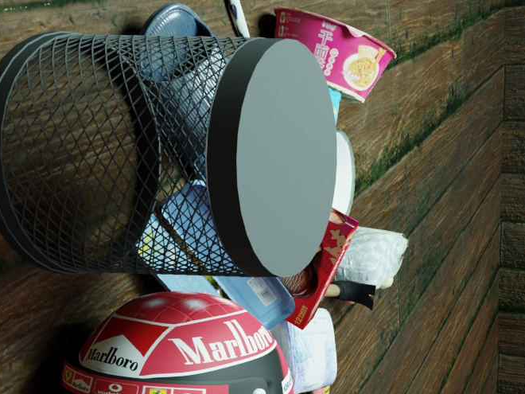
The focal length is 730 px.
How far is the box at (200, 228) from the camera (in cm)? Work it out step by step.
Edges: (167, 200), (270, 329)
True size ≈ 18.9 cm
Apparent size = √((270 − 167)² + (329 − 200)²) = 165 px
Depth = focal length × true size / apparent size = 730 × 18.9 / 165 = 83.6 cm
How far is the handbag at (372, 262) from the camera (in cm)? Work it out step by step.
Edges: (386, 230), (354, 301)
True size ≈ 13.9 cm
Apparent size = √((386 − 354)² + (301 − 230)²) = 78 px
Depth = focal length × true size / apparent size = 730 × 13.9 / 78 = 130.1 cm
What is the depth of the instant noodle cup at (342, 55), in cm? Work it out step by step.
Edges: (274, 9), (378, 79)
True size ≈ 17.3 cm
Apparent size = √((378 − 274)² + (79 − 9)²) = 125 px
Depth = focal length × true size / apparent size = 730 × 17.3 / 125 = 101.0 cm
